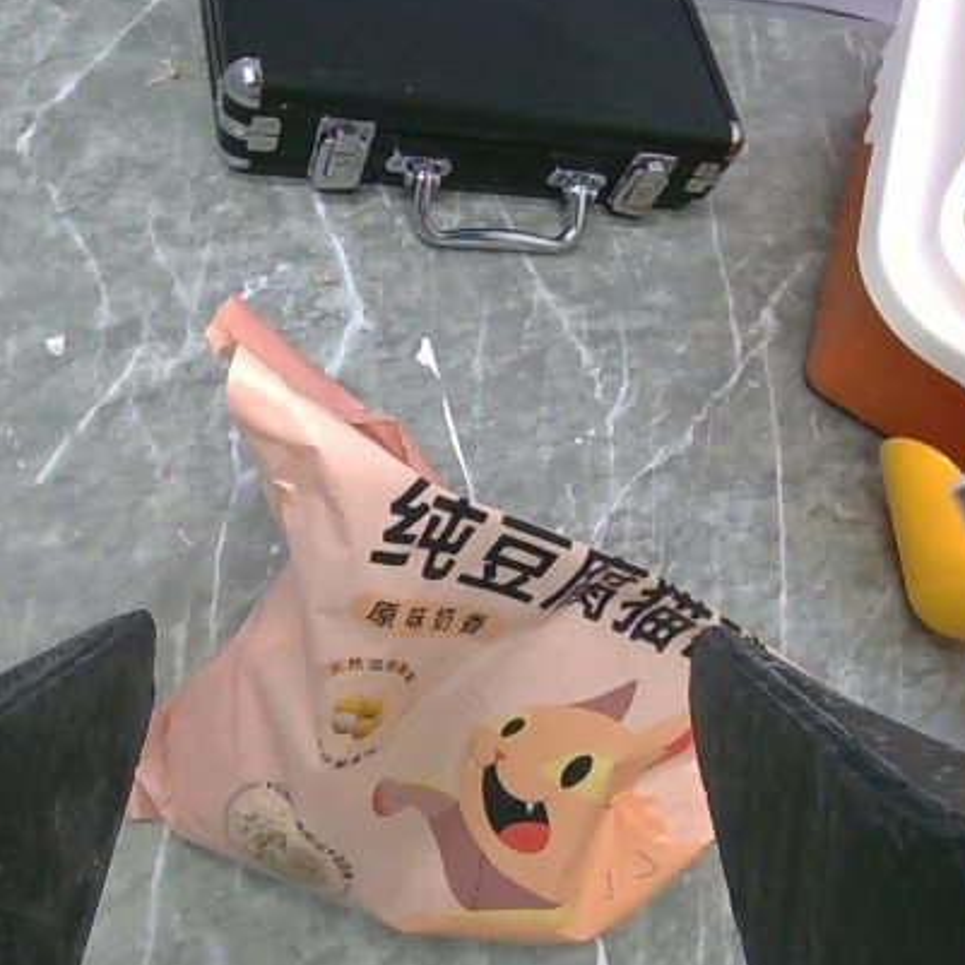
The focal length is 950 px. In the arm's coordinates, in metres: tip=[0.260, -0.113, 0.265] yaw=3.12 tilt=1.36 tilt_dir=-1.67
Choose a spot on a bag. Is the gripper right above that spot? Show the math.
Bag: pixel (436, 737)
Going straight down, the gripper lands at: (239, 827)
Gap right in the image ≈ 0.051 m
Gap up in the image ≈ 0.023 m
Image right, in the arm's axes = (cos(yaw), sin(yaw)) = (cos(3.12), sin(3.12)) = (-1.000, 0.022)
Image up, in the arm's axes = (-sin(yaw), cos(yaw)) = (-0.022, -1.000)
Move = gap right * image right + gap up * image up = 0.051 * (-1.000, 0.022) + 0.023 * (-0.022, -1.000) = (-0.052, -0.022) m
Target = tip + move = (0.260, -0.113) + (-0.052, -0.022) = (0.208, -0.135) m
Length of the move = sqrt((-0.052)^2 + (-0.022)^2) = 0.056 m
Lined up (within 0.02 m)? 0.056 >= 0.02, so no
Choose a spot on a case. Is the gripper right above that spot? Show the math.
Case: pixel (542, 70)
Going straight down, the gripper lands at: (239, 827)
Gap right in the image ≈ 0.113 m
Gap up in the image ≈ 0.398 m
Image right, in the arm's axes = (cos(yaw), sin(yaw)) = (cos(3.12), sin(3.12)) = (-1.000, 0.022)
Image up, in the arm's axes = (-sin(yaw), cos(yaw)) = (-0.022, -1.000)
Move = gap right * image right + gap up * image up = 0.113 * (-1.000, 0.022) + 0.398 * (-0.022, -1.000) = (-0.122, -0.396) m
Target = tip + move = (0.260, -0.113) + (-0.122, -0.396) = (0.138, -0.509) m
Length of the move = sqrt((-0.122)^2 + (-0.396)^2) = 0.414 m
Lined up (within 0.02 m)? 0.414 >= 0.02, so no
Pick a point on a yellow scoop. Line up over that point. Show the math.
Yellow scoop: pixel (949, 581)
Going straight down, the gripper lands at: (239, 827)
Gap right in the image ≈ 0.353 m
Gap up in the image ≈ 0.148 m
Image right, in the arm's axes = (cos(yaw), sin(yaw)) = (cos(3.12), sin(3.12)) = (-1.000, 0.022)
Image up, in the arm's axes = (-sin(yaw), cos(yaw)) = (-0.022, -1.000)
Move = gap right * image right + gap up * image up = 0.353 * (-1.000, 0.022) + 0.148 * (-0.022, -1.000) = (-0.356, -0.140) m
Target = tip + move = (0.260, -0.113) + (-0.356, -0.140) = (-0.096, -0.253) m
Length of the move = sqrt((-0.356)^2 + (-0.140)^2) = 0.383 m
Lined up before moving (within 0.02 m)? 0.383 >= 0.02, so no
